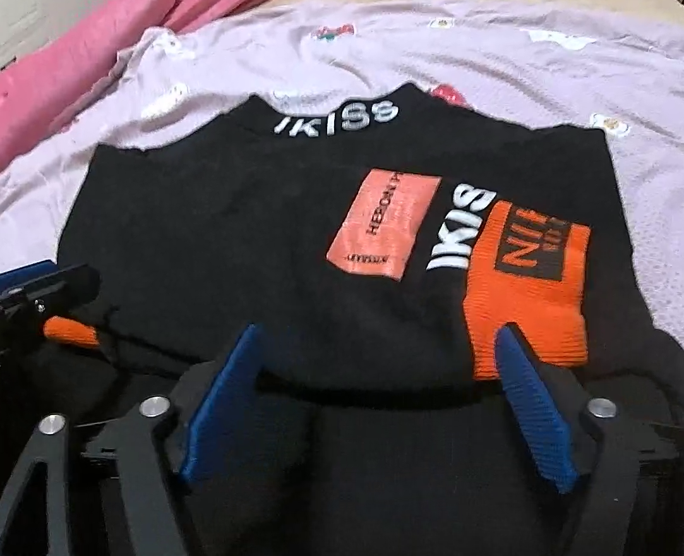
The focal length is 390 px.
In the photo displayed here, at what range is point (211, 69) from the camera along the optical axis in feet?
1.309

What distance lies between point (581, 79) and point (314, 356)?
1.118 feet

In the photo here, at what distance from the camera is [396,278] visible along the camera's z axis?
0.570 ft

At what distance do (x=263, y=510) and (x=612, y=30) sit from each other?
607mm

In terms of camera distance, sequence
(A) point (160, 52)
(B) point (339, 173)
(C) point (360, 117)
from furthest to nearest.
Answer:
(A) point (160, 52), (C) point (360, 117), (B) point (339, 173)

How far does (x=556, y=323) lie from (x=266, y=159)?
20.8 cm

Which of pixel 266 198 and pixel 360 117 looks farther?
pixel 360 117

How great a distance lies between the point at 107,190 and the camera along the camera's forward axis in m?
0.257

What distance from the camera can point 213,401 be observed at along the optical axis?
0.085 meters

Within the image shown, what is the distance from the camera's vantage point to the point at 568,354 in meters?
0.127

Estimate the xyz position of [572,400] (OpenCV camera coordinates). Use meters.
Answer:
(0.053, 0.031, 0.076)

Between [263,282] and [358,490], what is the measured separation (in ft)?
0.336

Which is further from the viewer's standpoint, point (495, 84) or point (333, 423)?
point (495, 84)

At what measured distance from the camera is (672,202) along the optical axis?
18.0cm

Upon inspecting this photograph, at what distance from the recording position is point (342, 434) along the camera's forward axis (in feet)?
0.481

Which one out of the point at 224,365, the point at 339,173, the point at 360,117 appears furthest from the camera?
the point at 360,117

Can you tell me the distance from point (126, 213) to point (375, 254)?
0.181 m

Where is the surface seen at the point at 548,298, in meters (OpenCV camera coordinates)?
(0.086, 0.011, 0.146)

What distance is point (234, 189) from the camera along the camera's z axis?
0.795 ft

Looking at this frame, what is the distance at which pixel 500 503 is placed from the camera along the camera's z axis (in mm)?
116

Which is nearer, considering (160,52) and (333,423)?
(333,423)

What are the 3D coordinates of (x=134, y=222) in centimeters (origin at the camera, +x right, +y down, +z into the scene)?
(-13.9, -3.3, 23.1)

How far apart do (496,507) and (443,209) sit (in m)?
0.141
